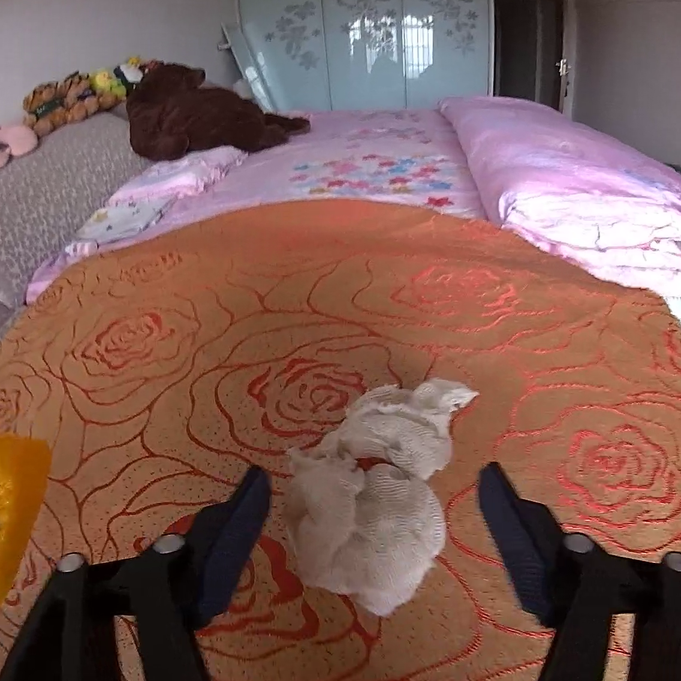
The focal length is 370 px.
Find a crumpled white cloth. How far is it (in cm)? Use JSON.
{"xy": [377, 494], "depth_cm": 10.7}
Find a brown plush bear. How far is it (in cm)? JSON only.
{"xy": [198, 117], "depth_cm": 98.4}
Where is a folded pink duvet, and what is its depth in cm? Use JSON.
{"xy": [617, 189], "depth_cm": 47.7}
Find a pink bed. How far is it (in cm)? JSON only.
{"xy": [407, 159], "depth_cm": 88.0}
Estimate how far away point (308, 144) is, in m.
1.11
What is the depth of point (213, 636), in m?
0.10
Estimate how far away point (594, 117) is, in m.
2.37
